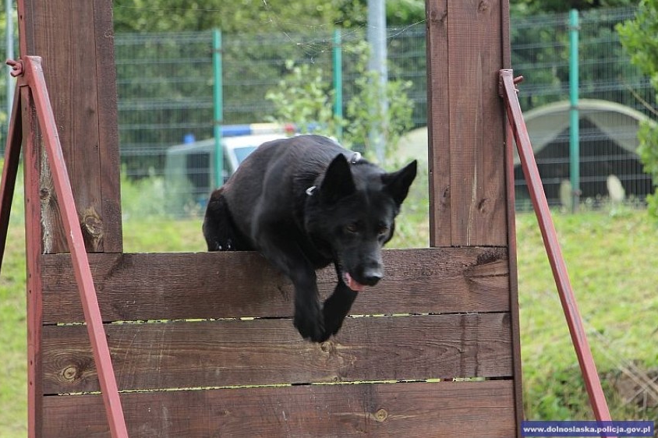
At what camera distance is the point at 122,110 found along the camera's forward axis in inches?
845

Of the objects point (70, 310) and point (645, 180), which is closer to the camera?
point (70, 310)

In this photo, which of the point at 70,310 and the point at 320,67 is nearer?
the point at 70,310

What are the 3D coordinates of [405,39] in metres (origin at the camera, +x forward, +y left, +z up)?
(20.98, -0.89, 2.09)

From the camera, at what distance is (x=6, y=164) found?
6626mm

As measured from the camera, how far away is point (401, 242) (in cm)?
1491

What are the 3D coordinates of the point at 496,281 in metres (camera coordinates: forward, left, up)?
(7.44, -0.69, -0.26)

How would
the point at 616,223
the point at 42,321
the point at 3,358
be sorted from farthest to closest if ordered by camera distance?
the point at 616,223 → the point at 3,358 → the point at 42,321

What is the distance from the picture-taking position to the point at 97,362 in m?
5.49

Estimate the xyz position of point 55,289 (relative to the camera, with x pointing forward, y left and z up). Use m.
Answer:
(6.59, 1.00, -0.26)

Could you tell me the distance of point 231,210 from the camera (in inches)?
307

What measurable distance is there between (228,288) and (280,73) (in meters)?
15.7

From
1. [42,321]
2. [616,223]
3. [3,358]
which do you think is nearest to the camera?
[42,321]

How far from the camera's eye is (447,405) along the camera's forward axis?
7304mm

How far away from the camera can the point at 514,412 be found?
740 centimetres

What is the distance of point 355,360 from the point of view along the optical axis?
7.15 metres

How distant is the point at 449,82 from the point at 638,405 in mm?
5213

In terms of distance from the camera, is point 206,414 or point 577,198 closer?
point 206,414

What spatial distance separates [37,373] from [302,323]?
0.97m

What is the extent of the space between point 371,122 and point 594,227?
15.3 feet

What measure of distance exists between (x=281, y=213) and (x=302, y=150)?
0.38 m

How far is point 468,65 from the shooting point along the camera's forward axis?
750 centimetres

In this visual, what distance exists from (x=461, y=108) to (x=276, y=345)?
1.30m
